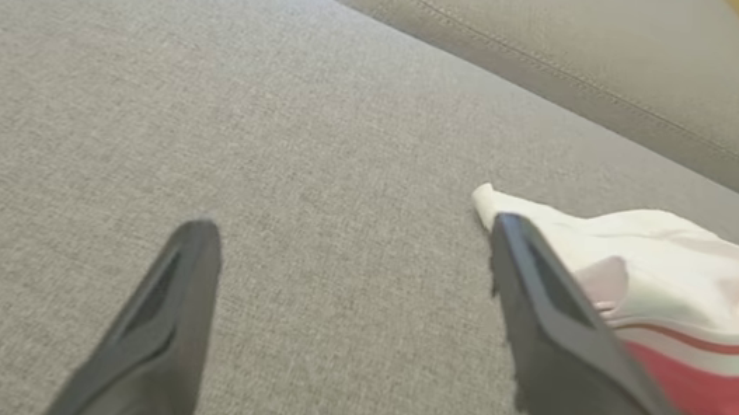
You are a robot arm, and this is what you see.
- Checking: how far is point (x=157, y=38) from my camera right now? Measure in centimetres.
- Looks like 30.6 centimetres.
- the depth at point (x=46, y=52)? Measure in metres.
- That's 0.270 metres.
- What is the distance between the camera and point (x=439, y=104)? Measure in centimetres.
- 36.7 centimetres or so.
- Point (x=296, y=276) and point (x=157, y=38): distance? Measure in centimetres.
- Roughly 14.4 centimetres.
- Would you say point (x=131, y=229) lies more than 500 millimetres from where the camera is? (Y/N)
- N
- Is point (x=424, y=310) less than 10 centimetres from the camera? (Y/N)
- N
